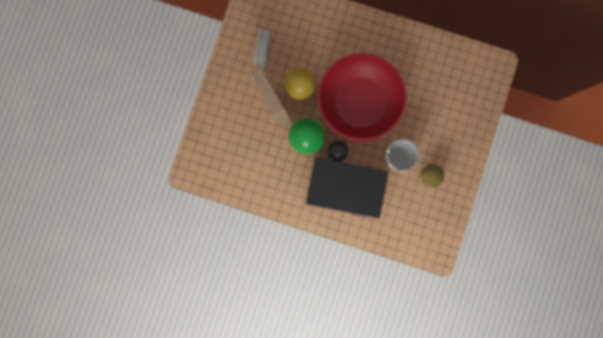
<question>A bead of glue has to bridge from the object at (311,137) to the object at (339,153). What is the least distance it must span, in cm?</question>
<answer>~1.2 centimeters.</answer>
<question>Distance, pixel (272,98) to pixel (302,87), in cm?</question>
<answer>~7.7 centimeters.</answer>
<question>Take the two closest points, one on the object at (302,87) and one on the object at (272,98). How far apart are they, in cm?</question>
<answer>~1.9 centimeters.</answer>
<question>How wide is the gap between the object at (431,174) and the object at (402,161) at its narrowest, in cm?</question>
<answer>~2.3 centimeters.</answer>
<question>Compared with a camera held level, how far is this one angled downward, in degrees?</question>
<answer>~84 degrees.</answer>
